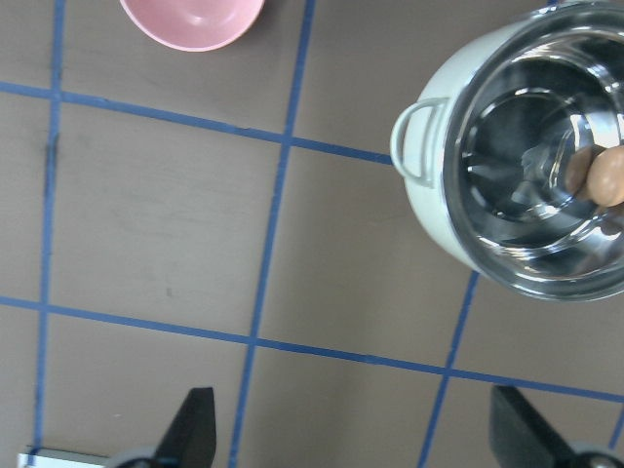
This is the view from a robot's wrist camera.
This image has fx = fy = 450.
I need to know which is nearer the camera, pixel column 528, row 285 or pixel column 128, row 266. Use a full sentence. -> Comparing pixel column 528, row 285 with pixel column 128, row 266, the nearer to the camera is pixel column 528, row 285.
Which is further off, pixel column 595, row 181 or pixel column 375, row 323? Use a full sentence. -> Seen from the camera, of pixel column 595, row 181 and pixel column 375, row 323 the further one is pixel column 375, row 323.
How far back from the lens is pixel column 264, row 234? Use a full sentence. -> The camera sees pixel column 264, row 234 at a depth of 49.3cm.
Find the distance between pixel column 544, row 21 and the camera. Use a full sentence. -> Looking through the camera, pixel column 544, row 21 is about 33.5cm away.
